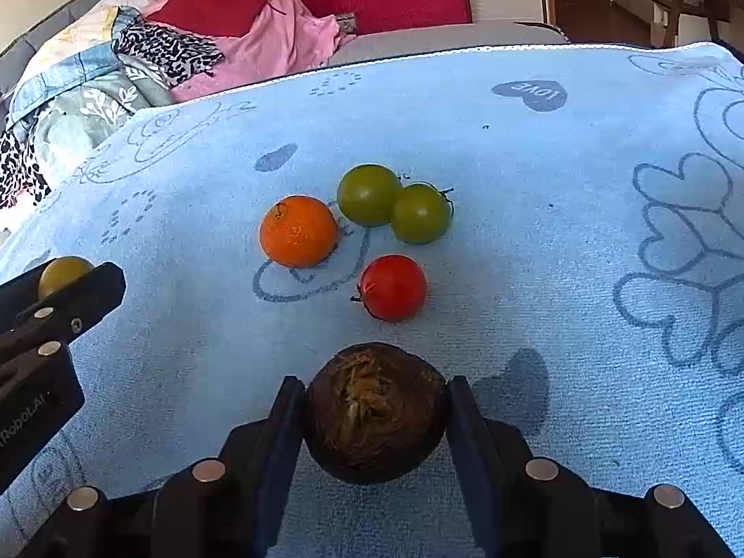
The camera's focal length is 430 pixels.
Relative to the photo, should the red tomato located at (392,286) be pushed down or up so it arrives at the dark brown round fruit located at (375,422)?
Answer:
Down.
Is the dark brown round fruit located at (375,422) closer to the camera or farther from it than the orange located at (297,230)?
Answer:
Closer.
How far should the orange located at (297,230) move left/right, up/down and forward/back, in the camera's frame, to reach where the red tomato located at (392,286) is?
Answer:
Right by 4.5 cm, down by 2.7 cm and back by 3.1 cm.
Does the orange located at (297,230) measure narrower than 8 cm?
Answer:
Yes.
